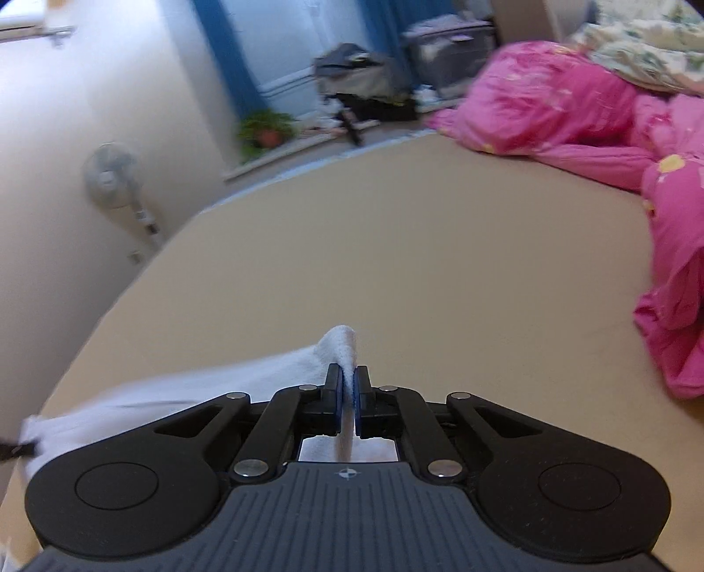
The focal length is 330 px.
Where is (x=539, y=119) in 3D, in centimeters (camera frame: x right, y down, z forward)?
(45.4, -41.7, 60.4)

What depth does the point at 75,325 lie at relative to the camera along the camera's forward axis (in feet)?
4.242

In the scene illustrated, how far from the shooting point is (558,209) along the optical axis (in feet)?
1.598

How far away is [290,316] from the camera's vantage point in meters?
0.483

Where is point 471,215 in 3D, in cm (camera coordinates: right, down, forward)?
(22.5, -14.6, 55.9)

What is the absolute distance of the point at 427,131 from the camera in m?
1.253

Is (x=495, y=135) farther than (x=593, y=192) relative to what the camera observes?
Yes

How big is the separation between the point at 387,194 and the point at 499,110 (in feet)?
1.323

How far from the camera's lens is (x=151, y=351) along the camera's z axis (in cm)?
53.5

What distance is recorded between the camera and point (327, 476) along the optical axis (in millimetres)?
56

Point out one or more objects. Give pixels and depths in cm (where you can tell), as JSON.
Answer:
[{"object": "floral sheet", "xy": [647, 48]}, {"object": "potted plant", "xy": [263, 128], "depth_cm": 191.7}, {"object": "standing fan", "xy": [110, 180], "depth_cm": 141.4}, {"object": "white garment", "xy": [175, 391], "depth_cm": 39.1}]

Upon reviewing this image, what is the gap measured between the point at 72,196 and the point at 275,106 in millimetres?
1524

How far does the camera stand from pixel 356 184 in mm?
903

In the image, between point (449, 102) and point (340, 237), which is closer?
point (340, 237)

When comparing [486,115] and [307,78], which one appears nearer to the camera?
[486,115]

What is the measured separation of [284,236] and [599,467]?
747 mm

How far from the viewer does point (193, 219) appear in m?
1.303

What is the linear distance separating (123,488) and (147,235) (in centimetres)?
221.4
